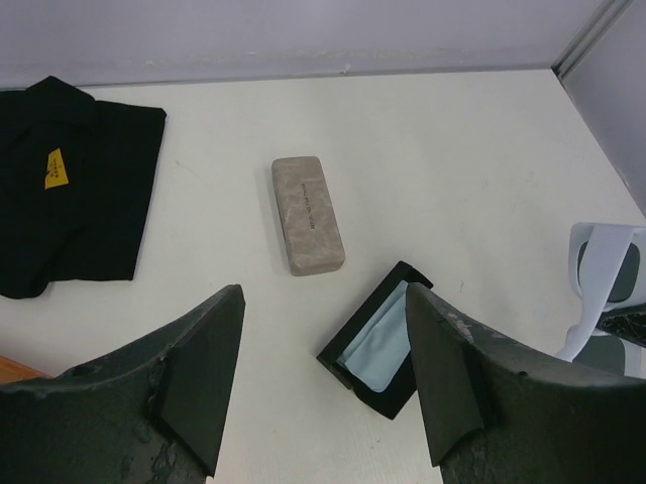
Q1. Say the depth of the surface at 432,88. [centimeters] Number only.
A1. 68.6

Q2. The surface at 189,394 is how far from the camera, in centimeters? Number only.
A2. 8.9

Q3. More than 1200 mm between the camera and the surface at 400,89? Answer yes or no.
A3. no

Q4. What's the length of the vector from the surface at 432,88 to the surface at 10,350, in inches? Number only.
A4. 27.5

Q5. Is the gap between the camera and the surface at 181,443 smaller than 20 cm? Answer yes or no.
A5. yes

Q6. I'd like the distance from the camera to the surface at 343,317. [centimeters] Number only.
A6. 48.0

